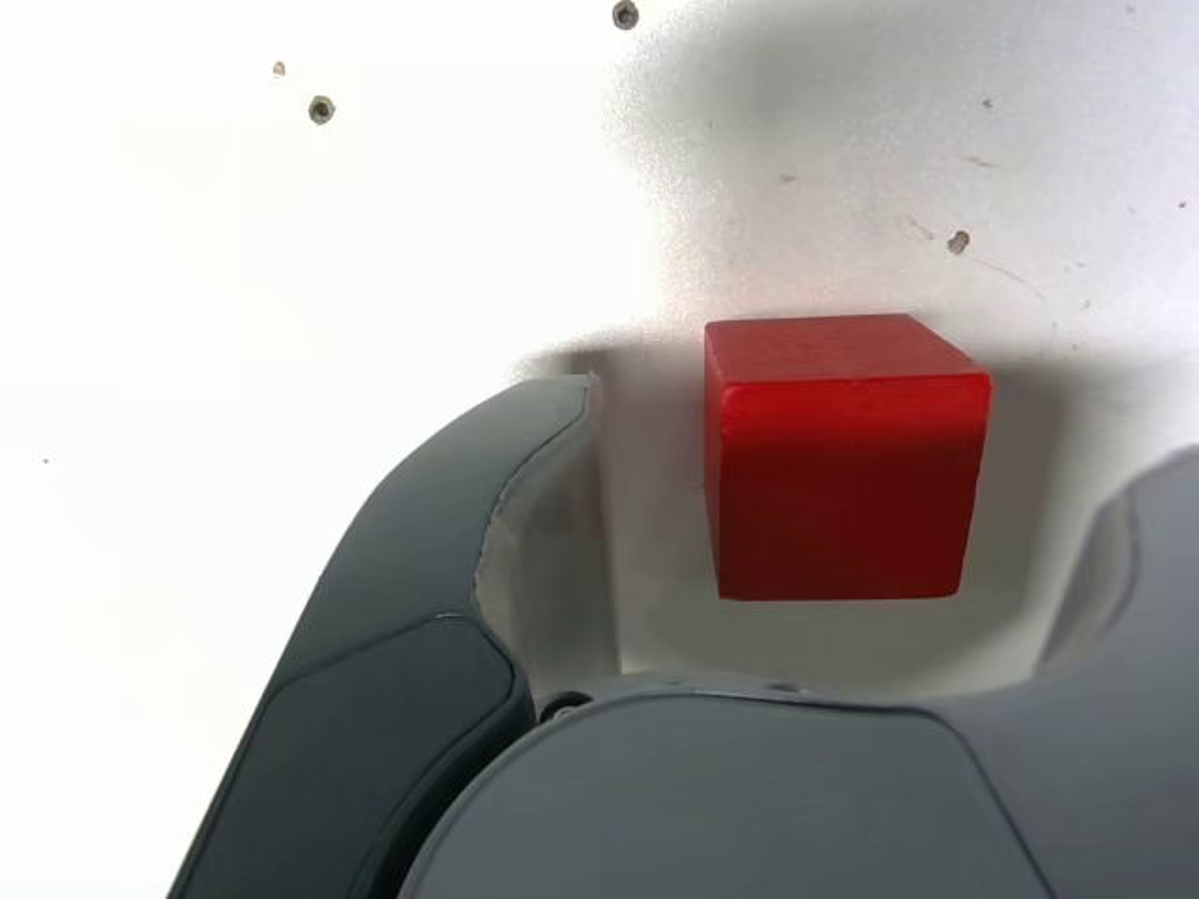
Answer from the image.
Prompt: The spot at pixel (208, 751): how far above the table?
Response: 0.000 meters

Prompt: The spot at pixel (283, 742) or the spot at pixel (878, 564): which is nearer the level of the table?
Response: the spot at pixel (878, 564)

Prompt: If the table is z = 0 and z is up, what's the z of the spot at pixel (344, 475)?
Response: 0.000 meters

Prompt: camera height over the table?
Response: 0.146 meters

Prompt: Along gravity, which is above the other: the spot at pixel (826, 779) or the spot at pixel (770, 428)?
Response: the spot at pixel (826, 779)

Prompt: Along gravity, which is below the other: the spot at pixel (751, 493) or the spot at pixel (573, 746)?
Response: the spot at pixel (751, 493)

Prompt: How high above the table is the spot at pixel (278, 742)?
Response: 0.097 meters

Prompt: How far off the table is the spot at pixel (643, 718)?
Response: 0.099 meters

